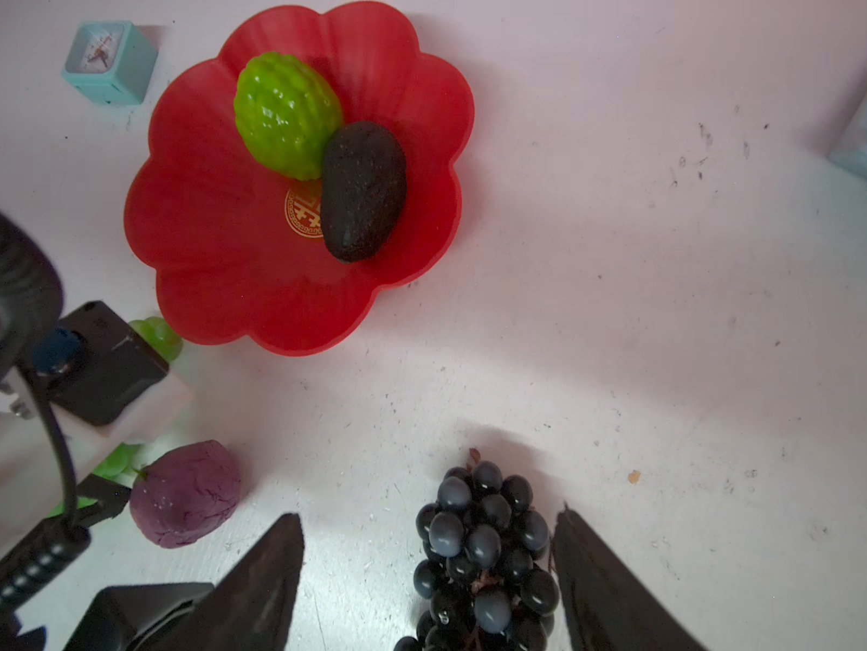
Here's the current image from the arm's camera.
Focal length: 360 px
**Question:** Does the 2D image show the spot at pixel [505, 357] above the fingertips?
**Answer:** Yes

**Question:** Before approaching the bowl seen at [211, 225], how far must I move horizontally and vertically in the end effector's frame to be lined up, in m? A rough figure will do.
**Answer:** Left 0.19 m, then up 0.02 m

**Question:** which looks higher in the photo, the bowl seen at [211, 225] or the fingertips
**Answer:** The bowl seen at [211, 225]

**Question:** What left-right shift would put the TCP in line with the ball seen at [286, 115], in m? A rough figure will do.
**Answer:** Left 0.10 m

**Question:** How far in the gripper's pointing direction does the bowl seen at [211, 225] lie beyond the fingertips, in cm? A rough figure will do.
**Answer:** Around 24 cm

